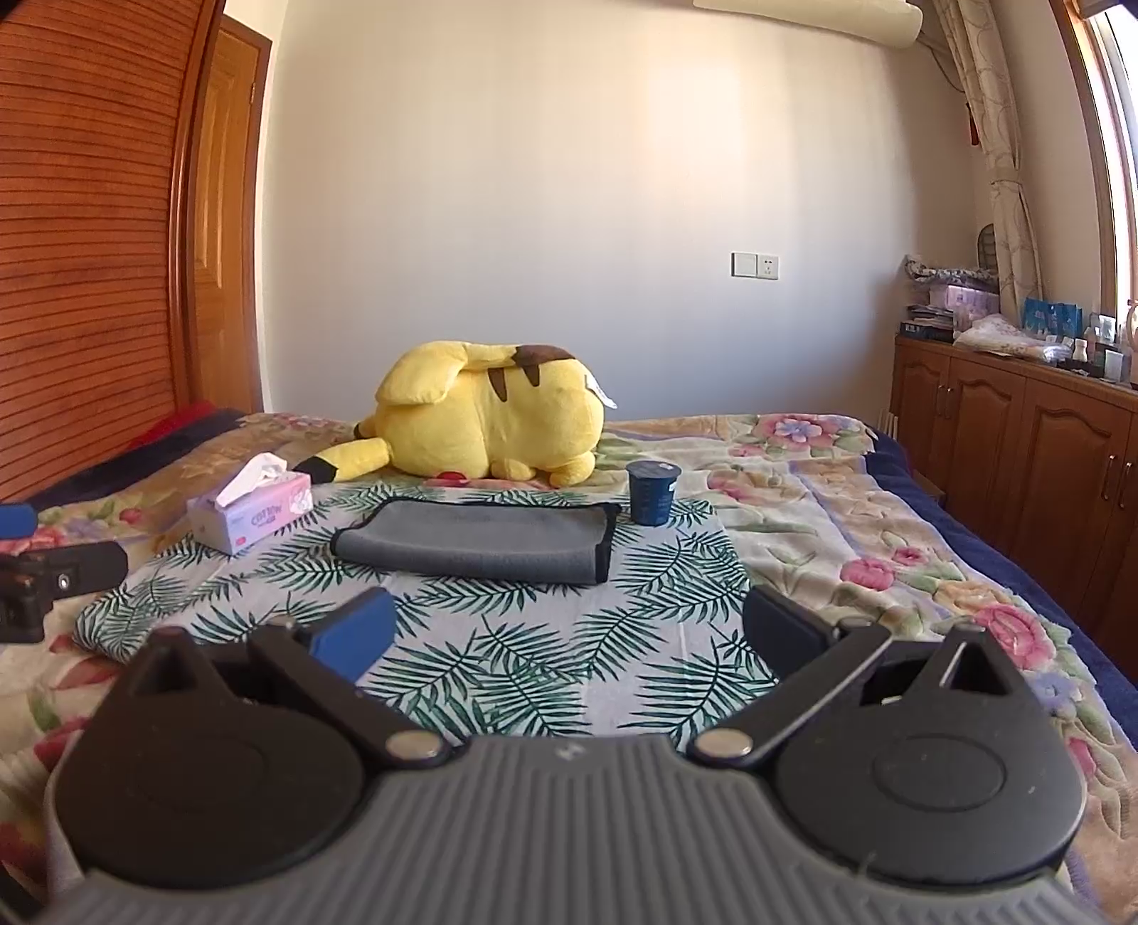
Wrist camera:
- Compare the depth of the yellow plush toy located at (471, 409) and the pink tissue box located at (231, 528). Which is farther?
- The yellow plush toy.
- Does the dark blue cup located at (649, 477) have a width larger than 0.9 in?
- Yep.
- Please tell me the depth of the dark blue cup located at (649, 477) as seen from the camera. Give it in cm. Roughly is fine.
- 59 cm.
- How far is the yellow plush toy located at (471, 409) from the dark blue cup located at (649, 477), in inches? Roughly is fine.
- 13 in.
